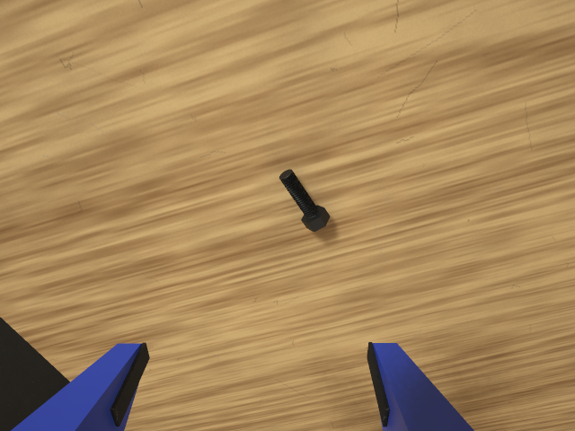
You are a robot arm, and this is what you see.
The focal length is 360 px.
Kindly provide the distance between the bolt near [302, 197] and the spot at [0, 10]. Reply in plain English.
Roughly 14.7cm in a straight line.
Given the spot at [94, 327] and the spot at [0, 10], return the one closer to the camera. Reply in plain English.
the spot at [0, 10]
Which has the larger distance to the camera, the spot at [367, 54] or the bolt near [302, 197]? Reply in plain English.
The bolt near [302, 197] lies farther out.
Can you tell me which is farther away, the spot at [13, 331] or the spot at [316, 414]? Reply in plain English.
It would be the spot at [13, 331].
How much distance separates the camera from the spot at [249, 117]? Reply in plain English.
17.1cm, roughly.
